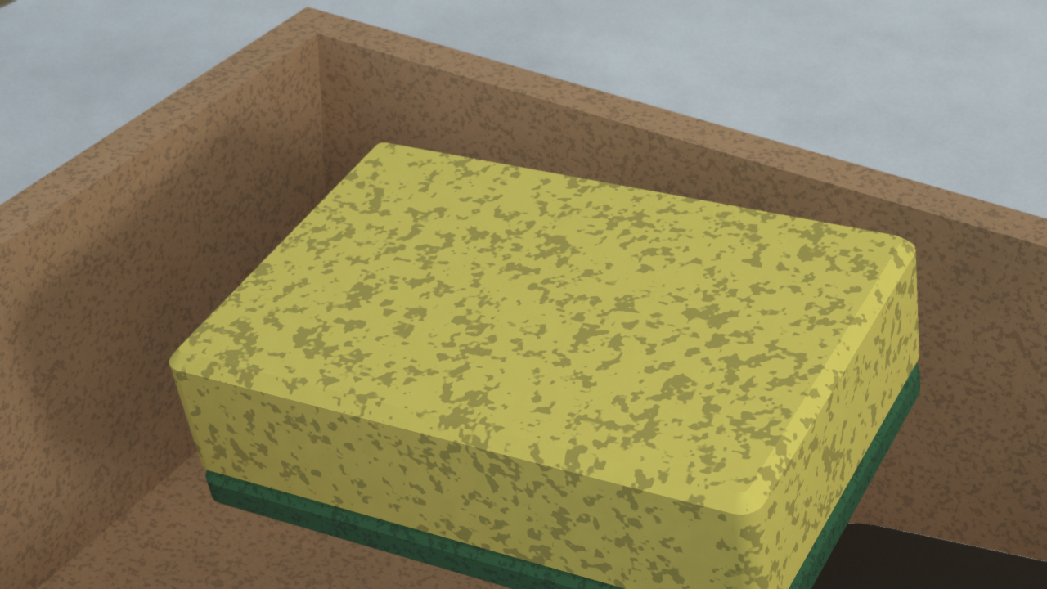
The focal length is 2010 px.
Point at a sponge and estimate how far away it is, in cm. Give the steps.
Position in the image: (558, 378)
Edges: (204, 321), (890, 445)
Span in pixels = √((890 − 204)² + (445 − 321)²) = 697 px
True span ≈ 10.5 cm
Depth = focal length × true span ÷ span in pixels = 2010 × 10.5 ÷ 697 = 30.3 cm
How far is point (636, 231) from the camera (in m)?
0.309
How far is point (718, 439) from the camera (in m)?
0.268
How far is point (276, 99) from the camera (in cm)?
38.6
